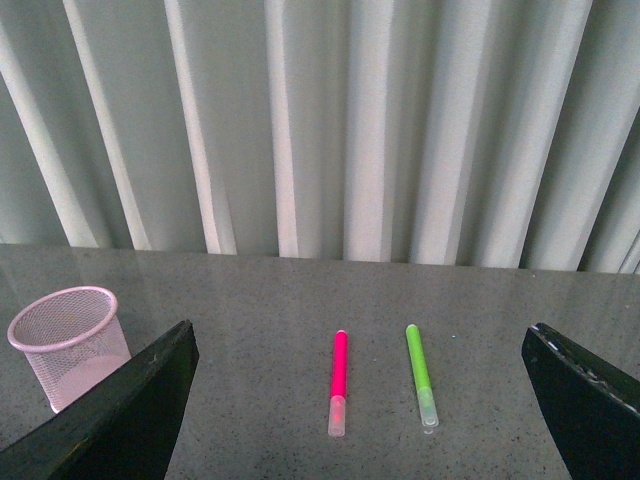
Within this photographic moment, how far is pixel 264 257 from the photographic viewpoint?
2.209 ft

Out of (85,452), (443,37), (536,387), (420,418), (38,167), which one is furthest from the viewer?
(38,167)

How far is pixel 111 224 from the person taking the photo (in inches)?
28.38

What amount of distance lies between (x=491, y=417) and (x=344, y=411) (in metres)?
0.144

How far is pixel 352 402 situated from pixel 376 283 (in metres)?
0.230

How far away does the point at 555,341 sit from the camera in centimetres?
8.8

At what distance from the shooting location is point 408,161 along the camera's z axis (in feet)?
1.978

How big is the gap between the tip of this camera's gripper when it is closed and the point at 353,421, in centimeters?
32.3

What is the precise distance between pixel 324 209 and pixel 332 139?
0.116 metres

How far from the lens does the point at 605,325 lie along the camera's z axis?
51.7cm

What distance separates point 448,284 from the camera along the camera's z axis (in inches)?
23.78

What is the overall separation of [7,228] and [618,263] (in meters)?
1.032

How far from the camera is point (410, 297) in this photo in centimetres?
57.2

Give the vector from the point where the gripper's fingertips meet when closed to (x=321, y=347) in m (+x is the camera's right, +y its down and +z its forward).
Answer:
(-0.007, 0.100, 0.377)

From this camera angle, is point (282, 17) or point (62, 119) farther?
point (62, 119)

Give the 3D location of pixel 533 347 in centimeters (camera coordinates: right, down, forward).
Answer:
(5.1, 2.5, 9.5)

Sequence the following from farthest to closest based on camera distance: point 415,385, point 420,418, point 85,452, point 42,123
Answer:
point 42,123 → point 415,385 → point 420,418 → point 85,452

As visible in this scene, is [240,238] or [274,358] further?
[240,238]

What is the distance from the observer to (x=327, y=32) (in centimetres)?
51.7

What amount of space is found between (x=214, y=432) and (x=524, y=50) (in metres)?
0.576

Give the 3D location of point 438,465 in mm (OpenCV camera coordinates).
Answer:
(103, 193, 346)

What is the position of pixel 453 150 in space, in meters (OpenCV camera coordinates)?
(0.184, -0.131, 0.549)

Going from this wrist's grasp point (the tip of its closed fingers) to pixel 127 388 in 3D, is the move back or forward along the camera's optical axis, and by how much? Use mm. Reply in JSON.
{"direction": "back", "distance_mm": 27}

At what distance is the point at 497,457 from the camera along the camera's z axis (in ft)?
1.150

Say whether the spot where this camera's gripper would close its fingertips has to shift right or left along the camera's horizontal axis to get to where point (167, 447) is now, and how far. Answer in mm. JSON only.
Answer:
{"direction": "left", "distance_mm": 41}

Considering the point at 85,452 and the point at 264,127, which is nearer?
the point at 85,452

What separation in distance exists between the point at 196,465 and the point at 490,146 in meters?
0.546
